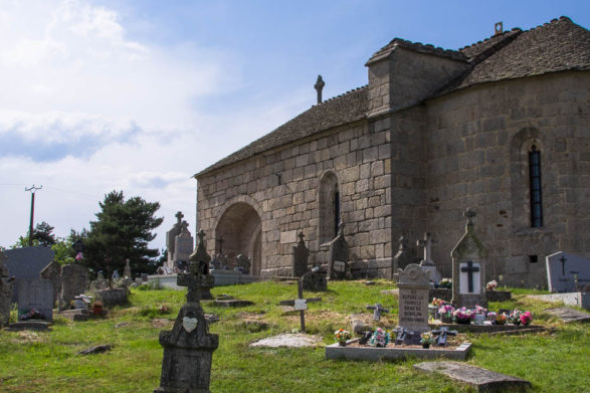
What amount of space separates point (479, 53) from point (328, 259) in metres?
8.67

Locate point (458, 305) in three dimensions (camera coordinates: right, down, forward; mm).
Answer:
(3424, 2266, 16139)

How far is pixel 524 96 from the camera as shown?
71.4ft

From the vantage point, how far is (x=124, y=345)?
14.2 meters

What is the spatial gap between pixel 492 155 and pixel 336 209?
686 cm

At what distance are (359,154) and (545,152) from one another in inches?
261

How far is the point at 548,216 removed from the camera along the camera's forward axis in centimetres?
2099

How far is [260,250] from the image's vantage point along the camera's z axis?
3291 centimetres

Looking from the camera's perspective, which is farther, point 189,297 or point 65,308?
point 65,308

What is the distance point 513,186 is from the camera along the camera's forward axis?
2179 centimetres

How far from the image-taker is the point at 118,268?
5281 centimetres

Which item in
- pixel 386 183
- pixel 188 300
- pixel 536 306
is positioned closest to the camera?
pixel 188 300

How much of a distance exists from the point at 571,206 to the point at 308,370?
12202 mm

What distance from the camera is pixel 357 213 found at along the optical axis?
83.7 feet

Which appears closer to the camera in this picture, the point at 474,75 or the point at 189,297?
the point at 189,297

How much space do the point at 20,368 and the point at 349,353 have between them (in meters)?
5.07

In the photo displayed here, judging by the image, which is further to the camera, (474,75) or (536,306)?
(474,75)

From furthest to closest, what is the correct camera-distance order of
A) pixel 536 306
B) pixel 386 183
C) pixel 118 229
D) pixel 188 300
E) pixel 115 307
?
pixel 118 229 → pixel 386 183 → pixel 115 307 → pixel 536 306 → pixel 188 300

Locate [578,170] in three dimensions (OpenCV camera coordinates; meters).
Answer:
(7.63, -0.70, 20.70)

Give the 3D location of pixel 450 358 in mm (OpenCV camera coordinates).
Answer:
(2325, 2412, 11525)

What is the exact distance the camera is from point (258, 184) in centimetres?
3190

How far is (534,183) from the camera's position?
21718 mm

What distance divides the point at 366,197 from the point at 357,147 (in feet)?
6.21
